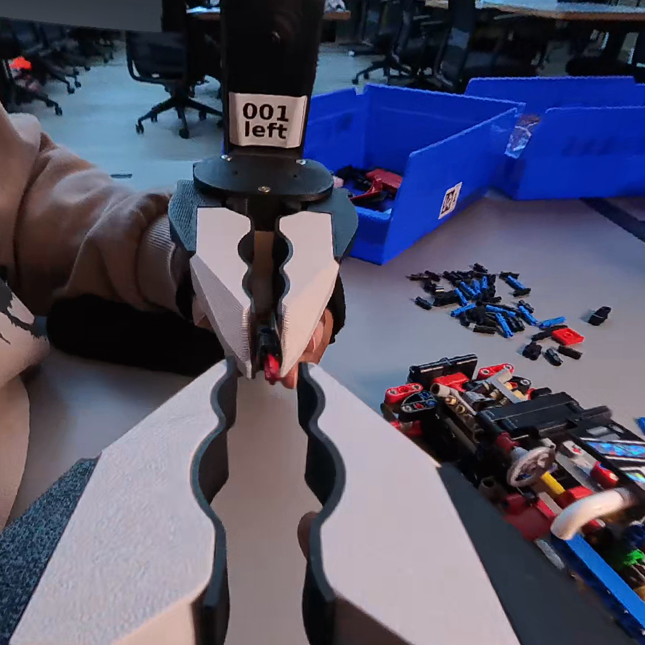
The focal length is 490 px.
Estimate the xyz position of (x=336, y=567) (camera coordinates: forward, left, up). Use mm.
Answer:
(69, -2, -37)

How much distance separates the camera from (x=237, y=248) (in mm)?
217

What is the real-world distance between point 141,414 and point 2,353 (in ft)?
0.281

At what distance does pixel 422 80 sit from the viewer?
472.7 centimetres

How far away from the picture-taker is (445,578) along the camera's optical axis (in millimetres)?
69

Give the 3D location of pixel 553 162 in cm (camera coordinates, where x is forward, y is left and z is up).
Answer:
(66.2, -26.4, 17.5)

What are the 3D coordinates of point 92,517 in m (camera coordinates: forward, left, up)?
(0.074, 0.038, -0.032)

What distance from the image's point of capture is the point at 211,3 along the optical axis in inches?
102.08

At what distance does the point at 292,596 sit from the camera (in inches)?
8.02

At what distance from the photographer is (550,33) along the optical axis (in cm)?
354.5

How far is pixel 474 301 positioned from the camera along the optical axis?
455 mm

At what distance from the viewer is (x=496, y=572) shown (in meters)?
0.071

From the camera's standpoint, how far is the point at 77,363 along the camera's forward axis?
0.342 meters
